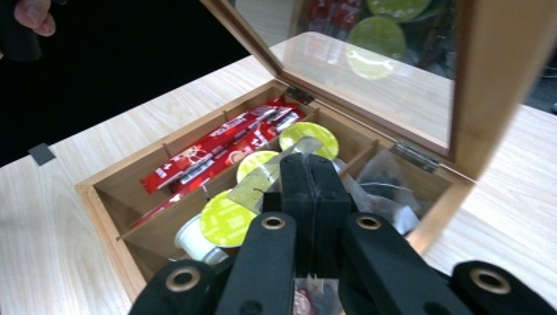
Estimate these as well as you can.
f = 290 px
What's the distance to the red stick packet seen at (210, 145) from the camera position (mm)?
258 mm
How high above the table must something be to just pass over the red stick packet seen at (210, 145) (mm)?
82 mm
